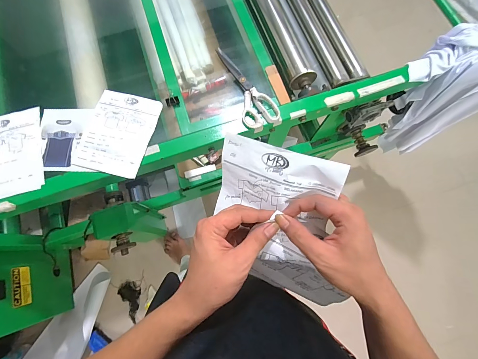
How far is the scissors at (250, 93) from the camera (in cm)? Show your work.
Edge pixels: (219, 48), (249, 129)
Real span parallel to the image plane ≈ 21.3 cm
Span in the image = √((249 - 219)² + (129 - 48)²) = 86 px
Focal length ≈ 260 px
Depth = focal length × real span / span in the image = 260 × 21.3 / 86 = 64.4 cm
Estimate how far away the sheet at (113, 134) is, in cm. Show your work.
Edge pixels: (133, 95), (102, 172)
Real span parallel to the image plane ≈ 20.3 cm
Span in the image = √((133 - 102)² + (172 - 95)²) = 83 px
Depth = focal length × real span / span in the image = 260 × 20.3 / 83 = 63.6 cm
